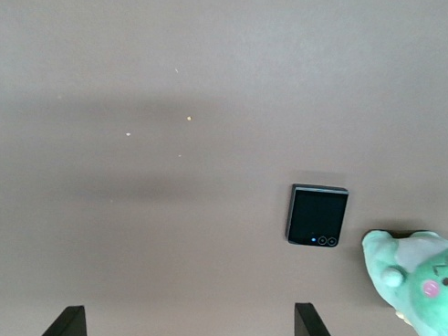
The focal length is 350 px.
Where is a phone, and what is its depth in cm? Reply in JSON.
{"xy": [317, 215], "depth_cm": 47.3}
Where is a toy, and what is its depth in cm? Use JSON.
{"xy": [444, 295], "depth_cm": 34.2}
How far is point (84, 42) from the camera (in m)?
0.428
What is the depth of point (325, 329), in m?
0.123
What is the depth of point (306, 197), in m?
0.466
